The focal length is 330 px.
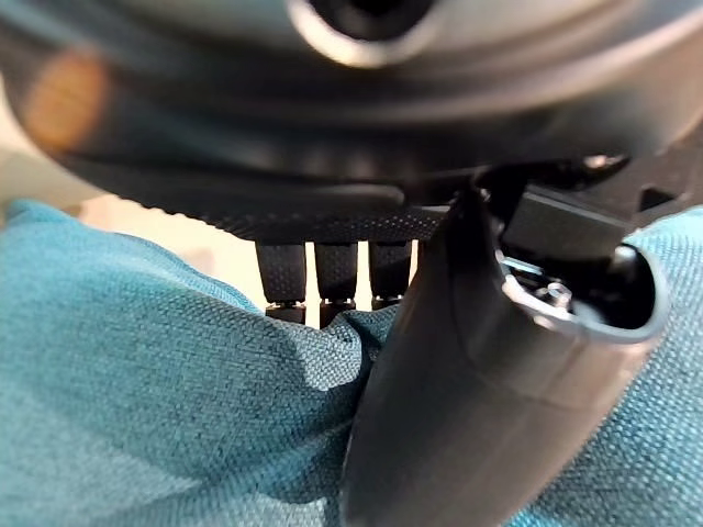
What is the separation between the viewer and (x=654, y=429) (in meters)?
0.091

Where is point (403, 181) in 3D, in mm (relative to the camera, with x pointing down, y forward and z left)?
(-18, 64, -7)

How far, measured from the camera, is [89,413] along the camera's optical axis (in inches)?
3.96

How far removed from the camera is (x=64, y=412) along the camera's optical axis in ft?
0.328

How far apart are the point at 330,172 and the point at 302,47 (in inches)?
0.77

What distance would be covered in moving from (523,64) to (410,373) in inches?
2.52

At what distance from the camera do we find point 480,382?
0.066 meters

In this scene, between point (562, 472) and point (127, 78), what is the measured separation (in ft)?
0.441

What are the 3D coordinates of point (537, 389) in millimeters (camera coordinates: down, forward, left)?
(21, 61, -31)

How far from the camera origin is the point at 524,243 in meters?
0.068

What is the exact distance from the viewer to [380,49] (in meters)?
0.047

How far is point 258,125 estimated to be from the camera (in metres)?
0.055

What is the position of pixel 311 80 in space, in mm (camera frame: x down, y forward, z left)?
(-29, 50, 8)

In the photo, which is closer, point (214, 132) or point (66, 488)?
point (214, 132)

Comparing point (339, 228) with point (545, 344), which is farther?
point (339, 228)

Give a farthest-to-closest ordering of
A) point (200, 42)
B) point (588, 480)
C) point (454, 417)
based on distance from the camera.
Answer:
1. point (588, 480)
2. point (454, 417)
3. point (200, 42)

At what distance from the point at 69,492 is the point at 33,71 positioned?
10.9 cm

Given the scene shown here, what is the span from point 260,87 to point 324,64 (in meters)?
0.010

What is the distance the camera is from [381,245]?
115 millimetres

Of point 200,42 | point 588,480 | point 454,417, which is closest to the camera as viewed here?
point 200,42

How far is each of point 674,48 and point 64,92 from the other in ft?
0.286

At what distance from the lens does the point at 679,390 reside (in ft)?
0.309

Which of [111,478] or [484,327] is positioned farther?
[111,478]
